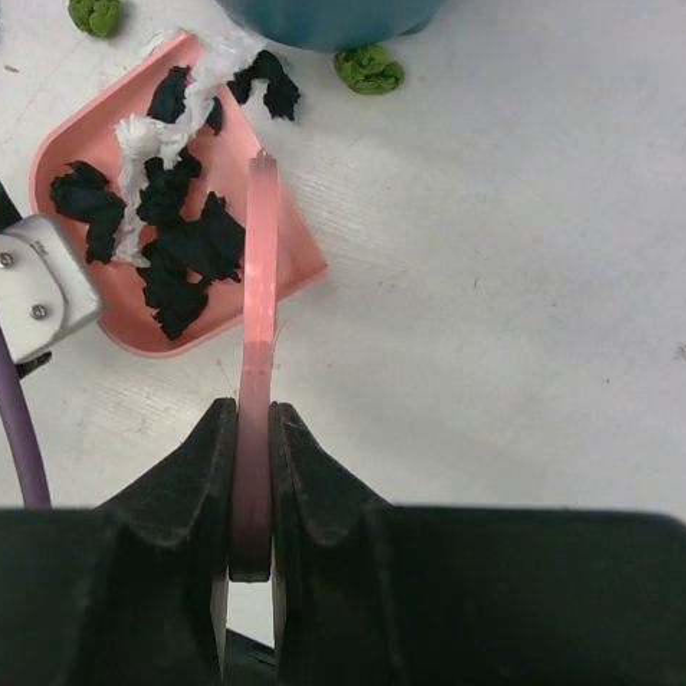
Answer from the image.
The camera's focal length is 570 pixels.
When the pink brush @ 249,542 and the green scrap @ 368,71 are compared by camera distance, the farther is the green scrap.
